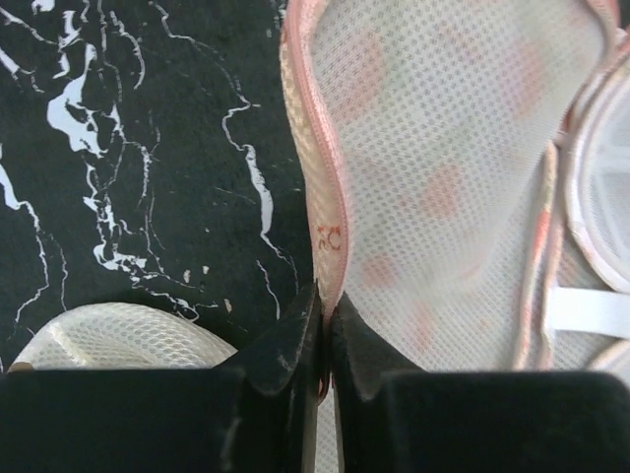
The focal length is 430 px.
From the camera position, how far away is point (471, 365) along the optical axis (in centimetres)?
21.9

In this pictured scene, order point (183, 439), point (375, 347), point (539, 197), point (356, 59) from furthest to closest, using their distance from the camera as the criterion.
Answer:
1. point (539, 197)
2. point (356, 59)
3. point (375, 347)
4. point (183, 439)

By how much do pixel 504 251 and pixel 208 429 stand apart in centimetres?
20.8

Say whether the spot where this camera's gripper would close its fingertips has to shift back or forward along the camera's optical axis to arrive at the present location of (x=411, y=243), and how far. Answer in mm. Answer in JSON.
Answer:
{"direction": "forward", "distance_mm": 25}

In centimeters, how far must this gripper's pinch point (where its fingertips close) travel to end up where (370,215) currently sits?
3.6

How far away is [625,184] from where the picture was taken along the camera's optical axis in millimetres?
202

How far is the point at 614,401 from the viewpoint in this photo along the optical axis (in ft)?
0.100

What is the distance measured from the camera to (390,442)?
0.030 meters

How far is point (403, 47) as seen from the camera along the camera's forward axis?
5.50 inches

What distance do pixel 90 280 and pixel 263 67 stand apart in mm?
156

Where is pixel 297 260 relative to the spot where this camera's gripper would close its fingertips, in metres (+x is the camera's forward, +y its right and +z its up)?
(0.086, -0.013, 0.007)

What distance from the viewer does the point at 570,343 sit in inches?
8.31

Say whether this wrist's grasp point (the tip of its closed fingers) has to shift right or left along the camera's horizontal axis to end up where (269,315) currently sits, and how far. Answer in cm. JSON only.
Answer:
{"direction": "left", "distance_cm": 2.9}

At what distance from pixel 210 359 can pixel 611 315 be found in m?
0.205

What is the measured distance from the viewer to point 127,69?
0.749 ft

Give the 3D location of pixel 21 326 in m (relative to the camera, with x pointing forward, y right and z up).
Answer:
(0.260, -0.177, -0.054)

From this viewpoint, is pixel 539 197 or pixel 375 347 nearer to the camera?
pixel 375 347

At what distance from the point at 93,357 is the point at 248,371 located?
0.200 metres

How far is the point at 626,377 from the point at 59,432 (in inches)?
10.33

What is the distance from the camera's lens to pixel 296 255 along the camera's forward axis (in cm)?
23.5

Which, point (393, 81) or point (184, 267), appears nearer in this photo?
point (393, 81)

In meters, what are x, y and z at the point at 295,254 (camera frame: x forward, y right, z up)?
(0.235, -0.010, -0.010)

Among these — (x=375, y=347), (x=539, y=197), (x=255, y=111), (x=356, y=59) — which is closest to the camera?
(x=375, y=347)

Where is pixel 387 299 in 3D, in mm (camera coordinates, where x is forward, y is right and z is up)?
(191, 33, -28)

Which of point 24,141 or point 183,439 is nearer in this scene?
point 183,439

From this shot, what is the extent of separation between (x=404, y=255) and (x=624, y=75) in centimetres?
12.5

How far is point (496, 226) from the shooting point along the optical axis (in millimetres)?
188
